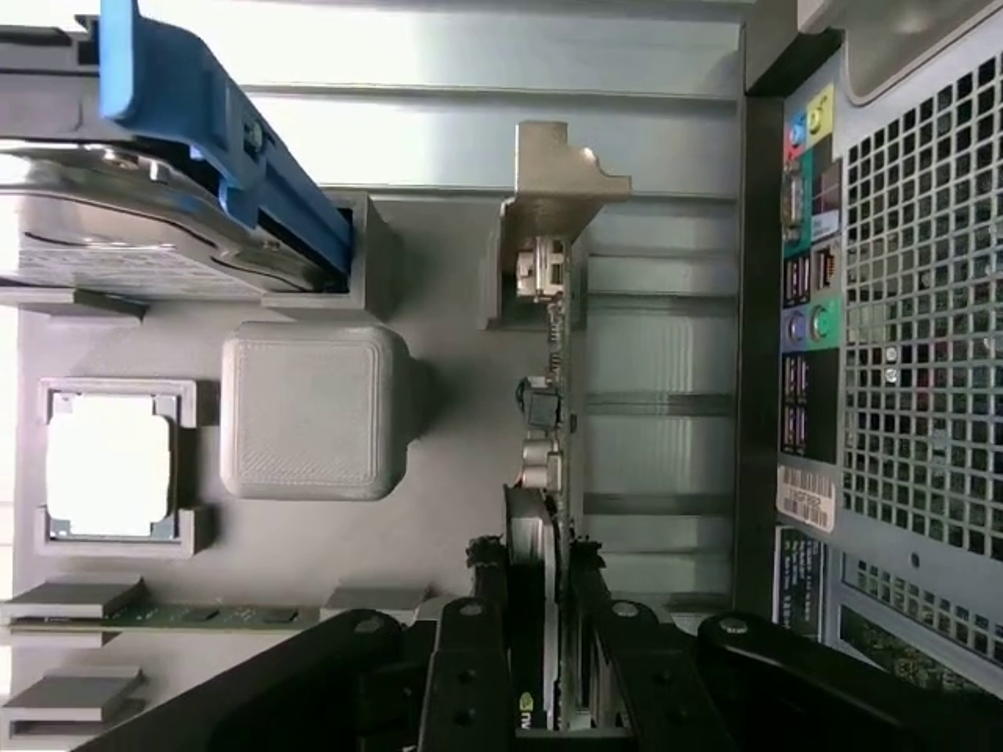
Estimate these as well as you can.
The width across the grey block works out to 30 mm.
In this image, the depth of the hard drive is roughly 124 mm.
The cpu located at column 105, row 462 lies at a distance from the memory stick located at column 159, row 614 of about 57 mm.
Of the blue handle and the memory stick, the one sitting further away is the memory stick.
The range from the camera to the grey block is 96 mm.
